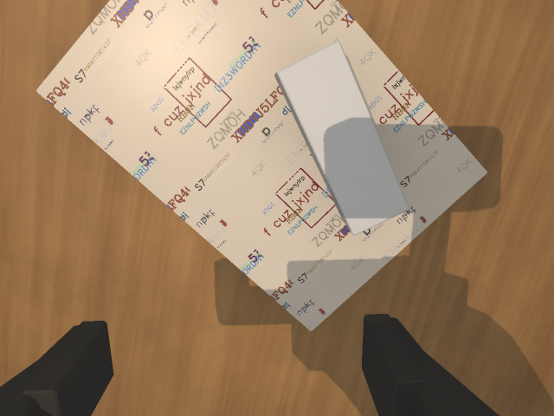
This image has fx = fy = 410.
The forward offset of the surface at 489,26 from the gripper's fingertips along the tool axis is 12.0 cm.
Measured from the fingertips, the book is 11.9 cm away.
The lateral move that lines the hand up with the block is 4.2 cm to the right.
